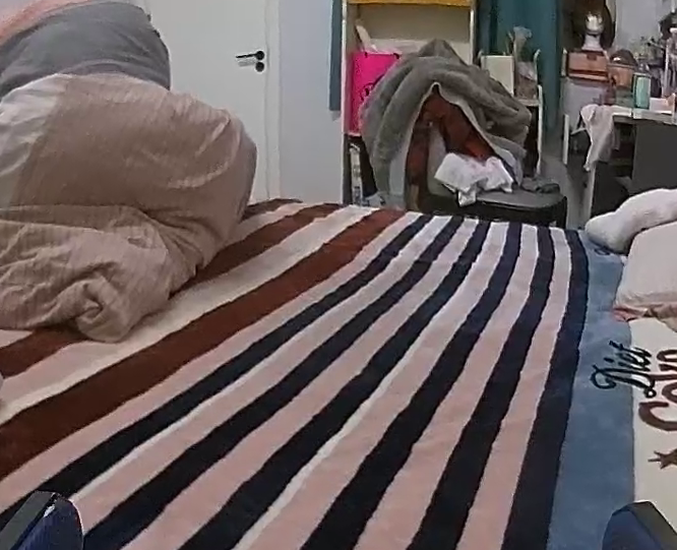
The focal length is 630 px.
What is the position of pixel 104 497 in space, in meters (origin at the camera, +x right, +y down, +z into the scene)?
(-0.180, 0.167, 0.432)

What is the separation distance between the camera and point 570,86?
2889 mm

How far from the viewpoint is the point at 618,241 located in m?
1.175

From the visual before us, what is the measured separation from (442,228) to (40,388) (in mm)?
969

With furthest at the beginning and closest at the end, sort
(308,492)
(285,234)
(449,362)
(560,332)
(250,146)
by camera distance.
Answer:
1. (285,234)
2. (250,146)
3. (560,332)
4. (449,362)
5. (308,492)

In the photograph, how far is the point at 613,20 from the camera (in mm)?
2748

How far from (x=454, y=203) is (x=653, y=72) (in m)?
1.307

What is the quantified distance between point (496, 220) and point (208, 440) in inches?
68.18

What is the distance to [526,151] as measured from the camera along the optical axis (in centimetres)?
230.6

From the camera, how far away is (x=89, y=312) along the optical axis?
2.378ft

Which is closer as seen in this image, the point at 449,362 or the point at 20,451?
the point at 20,451

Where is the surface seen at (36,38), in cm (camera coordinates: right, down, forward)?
(-48.7, -39.2, 88.1)

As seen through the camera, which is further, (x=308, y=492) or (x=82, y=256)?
(x=82, y=256)

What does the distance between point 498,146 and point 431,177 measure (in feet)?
0.902

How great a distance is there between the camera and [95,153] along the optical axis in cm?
80.5

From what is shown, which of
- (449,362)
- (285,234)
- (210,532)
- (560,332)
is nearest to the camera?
(210,532)

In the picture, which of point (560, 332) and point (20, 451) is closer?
point (20, 451)

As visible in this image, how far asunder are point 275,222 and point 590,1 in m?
2.379

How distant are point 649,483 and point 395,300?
50.8 cm

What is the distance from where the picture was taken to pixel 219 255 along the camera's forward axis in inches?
42.86

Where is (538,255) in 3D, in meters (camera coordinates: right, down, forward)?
(0.384, -0.040, 1.166)

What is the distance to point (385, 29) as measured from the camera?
2.956 m

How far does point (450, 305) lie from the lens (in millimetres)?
898
